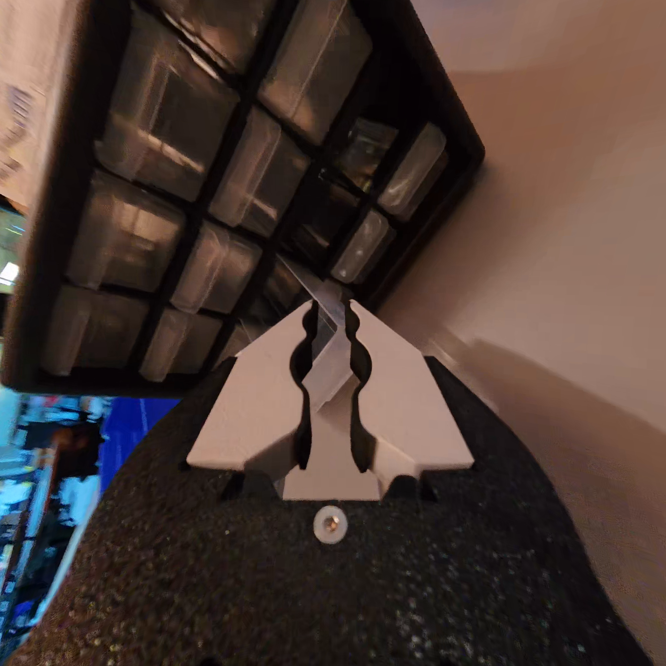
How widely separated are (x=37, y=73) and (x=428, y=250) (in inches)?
19.66

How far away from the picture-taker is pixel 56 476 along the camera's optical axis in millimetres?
2568

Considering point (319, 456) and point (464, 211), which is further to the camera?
point (319, 456)

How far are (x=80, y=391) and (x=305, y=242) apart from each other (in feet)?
0.543

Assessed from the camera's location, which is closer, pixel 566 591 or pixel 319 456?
pixel 566 591

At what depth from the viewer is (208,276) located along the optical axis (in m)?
0.162

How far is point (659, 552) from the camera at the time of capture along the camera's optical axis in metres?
0.115

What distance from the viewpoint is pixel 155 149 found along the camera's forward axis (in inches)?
4.83

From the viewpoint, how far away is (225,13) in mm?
110

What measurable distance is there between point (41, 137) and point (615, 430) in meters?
0.270

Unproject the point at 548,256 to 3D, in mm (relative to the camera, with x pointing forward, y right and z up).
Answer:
(166, 128, 45)

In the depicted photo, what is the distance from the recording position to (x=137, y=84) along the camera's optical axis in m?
0.104

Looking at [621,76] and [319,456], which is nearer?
[621,76]

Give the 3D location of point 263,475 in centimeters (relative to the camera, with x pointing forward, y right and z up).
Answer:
(6.1, -1.5, -3.1)

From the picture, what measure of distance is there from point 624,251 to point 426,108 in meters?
0.132

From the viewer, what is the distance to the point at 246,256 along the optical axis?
0.176 meters

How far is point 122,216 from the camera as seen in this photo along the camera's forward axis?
0.131 metres
